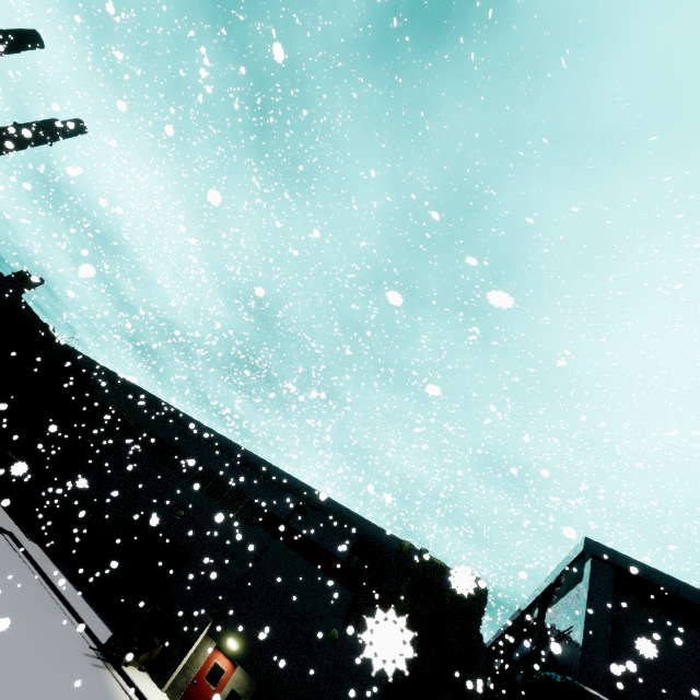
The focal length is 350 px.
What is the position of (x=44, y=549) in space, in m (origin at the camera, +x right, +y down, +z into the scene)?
(-17.89, 11.68, 20.48)

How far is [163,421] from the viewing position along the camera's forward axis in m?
27.2

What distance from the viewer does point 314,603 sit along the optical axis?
57.6 feet

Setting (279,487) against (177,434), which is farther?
(177,434)

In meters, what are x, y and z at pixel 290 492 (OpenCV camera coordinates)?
(-3.71, 8.88, 21.77)

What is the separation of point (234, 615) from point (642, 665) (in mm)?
18567

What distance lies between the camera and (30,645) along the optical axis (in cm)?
1138

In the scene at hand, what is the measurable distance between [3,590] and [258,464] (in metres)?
12.4

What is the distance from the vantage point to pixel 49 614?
1460 centimetres

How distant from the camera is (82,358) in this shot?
110 feet

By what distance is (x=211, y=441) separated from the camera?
2516 cm

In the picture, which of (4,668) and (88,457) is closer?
(4,668)

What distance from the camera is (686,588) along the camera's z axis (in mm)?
16281

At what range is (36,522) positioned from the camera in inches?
866

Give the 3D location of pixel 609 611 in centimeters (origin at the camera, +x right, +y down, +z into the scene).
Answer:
(1201, 1212, 1619)

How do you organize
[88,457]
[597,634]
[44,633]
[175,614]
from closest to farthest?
[44,633] → [597,634] → [175,614] → [88,457]

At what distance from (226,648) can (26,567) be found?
10.7 meters

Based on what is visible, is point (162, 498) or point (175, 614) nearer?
point (175, 614)

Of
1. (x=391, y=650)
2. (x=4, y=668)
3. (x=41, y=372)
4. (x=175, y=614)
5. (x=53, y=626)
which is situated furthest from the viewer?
(x=41, y=372)

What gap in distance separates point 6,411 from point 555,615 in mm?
34317

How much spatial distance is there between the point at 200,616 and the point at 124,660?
349cm

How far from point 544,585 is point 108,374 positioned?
37856mm

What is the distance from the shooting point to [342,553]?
19.1 m
